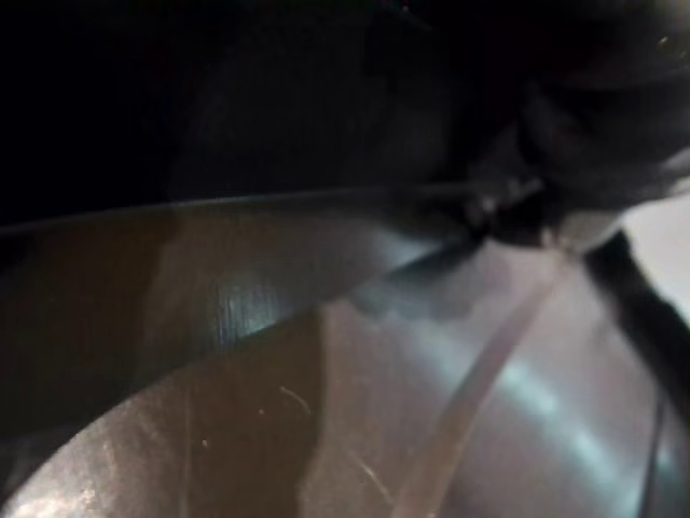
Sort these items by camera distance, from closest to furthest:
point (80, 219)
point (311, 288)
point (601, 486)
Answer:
point (80, 219), point (311, 288), point (601, 486)

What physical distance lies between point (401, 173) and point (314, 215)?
0.115ft

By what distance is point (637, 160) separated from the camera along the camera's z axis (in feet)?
0.310

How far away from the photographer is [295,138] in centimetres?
8.3

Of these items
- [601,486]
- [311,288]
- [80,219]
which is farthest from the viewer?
[601,486]

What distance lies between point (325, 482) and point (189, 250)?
0.057m

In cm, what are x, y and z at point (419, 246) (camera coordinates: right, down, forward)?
(2.2, -0.8, 11.0)

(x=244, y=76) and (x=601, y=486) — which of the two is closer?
(x=244, y=76)

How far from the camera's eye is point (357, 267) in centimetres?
9.4

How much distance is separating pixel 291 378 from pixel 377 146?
0.229 ft

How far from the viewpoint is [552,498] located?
0.102m

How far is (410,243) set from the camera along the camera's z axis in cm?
10.8

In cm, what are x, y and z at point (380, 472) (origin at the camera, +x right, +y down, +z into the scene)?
(0.6, 4.7, 7.7)

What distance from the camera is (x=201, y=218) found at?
7.2 centimetres

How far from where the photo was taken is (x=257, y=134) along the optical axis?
3.05 inches

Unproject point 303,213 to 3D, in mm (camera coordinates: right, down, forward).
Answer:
(-14, -15, 87)

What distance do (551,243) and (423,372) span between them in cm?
8.8

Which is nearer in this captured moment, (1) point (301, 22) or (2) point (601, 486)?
(1) point (301, 22)

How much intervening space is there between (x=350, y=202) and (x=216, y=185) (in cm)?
3.8

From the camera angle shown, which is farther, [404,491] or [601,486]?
[601,486]

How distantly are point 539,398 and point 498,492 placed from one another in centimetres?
4.3

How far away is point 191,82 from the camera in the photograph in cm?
6.8

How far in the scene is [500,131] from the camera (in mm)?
115
